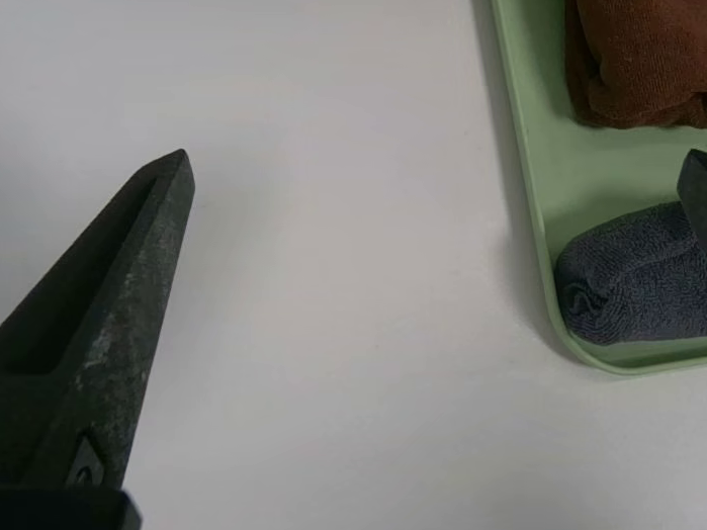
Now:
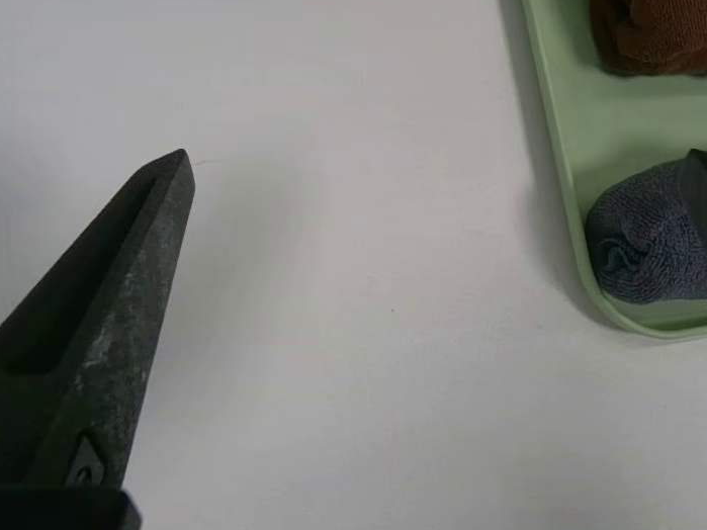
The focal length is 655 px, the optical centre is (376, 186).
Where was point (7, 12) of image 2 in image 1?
[27, 65]
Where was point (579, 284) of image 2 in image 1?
[547, 323]
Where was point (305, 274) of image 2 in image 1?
[297, 311]
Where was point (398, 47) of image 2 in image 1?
[385, 99]
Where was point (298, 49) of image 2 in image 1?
[294, 100]
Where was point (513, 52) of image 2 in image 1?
[493, 104]
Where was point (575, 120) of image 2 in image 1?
[548, 169]
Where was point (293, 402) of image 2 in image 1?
[283, 428]
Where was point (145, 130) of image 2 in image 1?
hidden
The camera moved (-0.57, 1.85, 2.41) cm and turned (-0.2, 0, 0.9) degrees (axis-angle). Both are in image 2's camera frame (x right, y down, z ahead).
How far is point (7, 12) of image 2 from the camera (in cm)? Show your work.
In image 1: (27, 65)
Lens distortion: small
Corrected for the turn = (27, 65) rotated by (0.2, 0, -0.9) degrees = (25, 68)
Disparity in y = 68 - 12 = 56 px
Pixels from centre = 68 - 186 = -118 px
Depth = (focal length * move down - pixels from centre * move ahead) / disparity = (655 * 1.85 - (-118) * 2.41) / 56 = (1211.75 - (-284.38)) / 56 = 1496.13 / 56 = 26.7 cm
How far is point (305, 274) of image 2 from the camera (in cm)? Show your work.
In image 1: (297, 311)
Lens distortion: small
Corrected for the turn = (297, 311) rotated by (0.2, 0, -0.9) degrees = (299, 310)
Disparity in y = 310 - 274 = 36 px
Pixels from centre = 310 - 186 = 124 px
Depth = (focal length * move down - pixels from centre * move ahead) / disparity = (655 * 1.85 - 124 * 2.41) / 36 = (1211.75 - 298.84) / 36 = 912.91 / 36 = 25.4 cm
